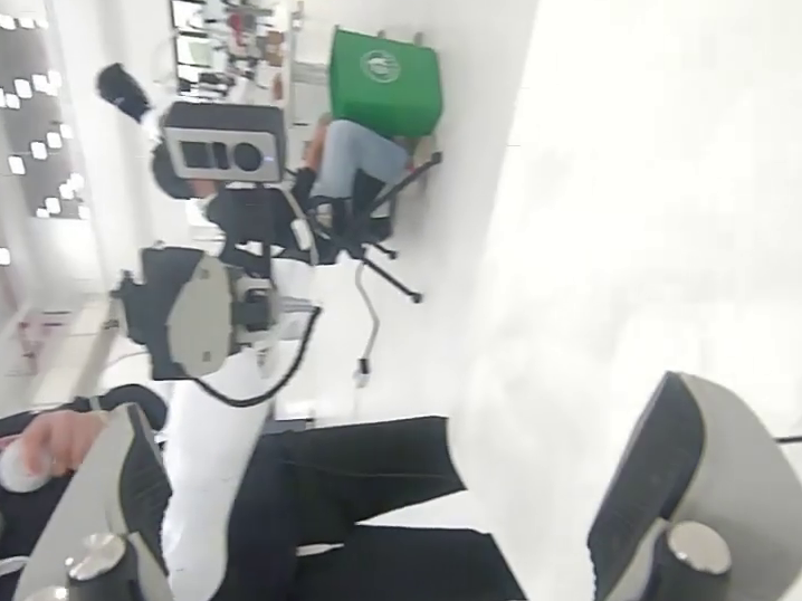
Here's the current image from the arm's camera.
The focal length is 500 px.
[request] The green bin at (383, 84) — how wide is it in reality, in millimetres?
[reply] It measures about 486 millimetres.
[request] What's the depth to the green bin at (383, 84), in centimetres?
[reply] Roughly 206 centimetres.
